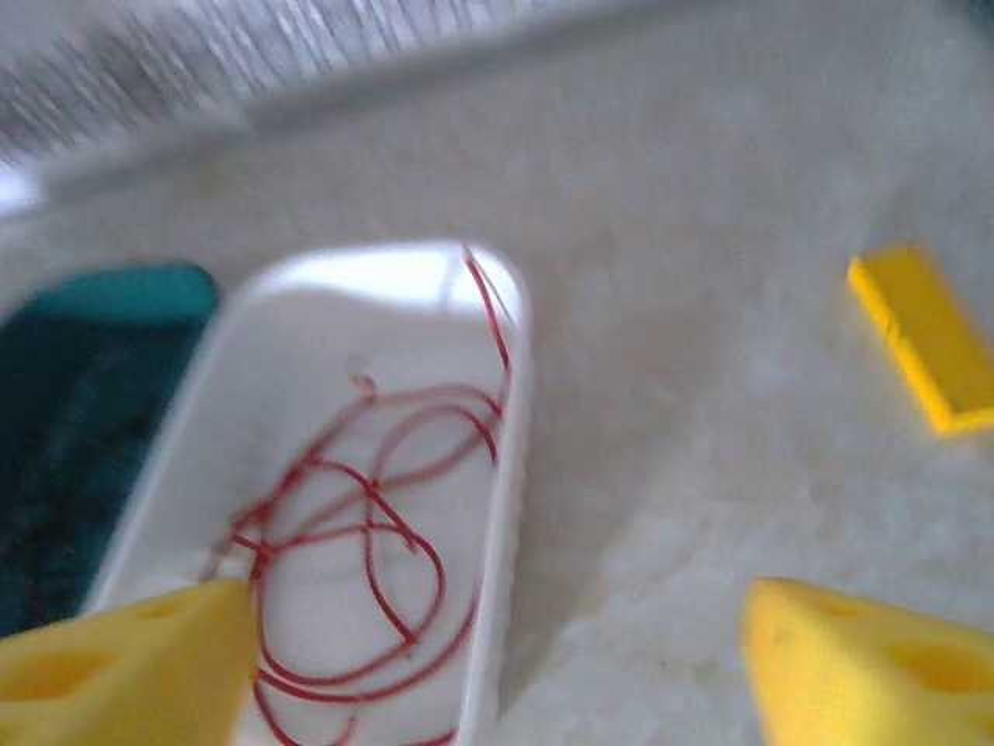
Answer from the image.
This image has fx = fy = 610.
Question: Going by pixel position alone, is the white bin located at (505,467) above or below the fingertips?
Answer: above

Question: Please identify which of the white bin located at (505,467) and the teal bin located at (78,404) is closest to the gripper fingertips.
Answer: the white bin

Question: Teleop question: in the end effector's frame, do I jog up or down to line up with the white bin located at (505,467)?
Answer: down

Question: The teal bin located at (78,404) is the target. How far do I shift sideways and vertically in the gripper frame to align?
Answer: 26.5 cm to the left, 10.9 cm down

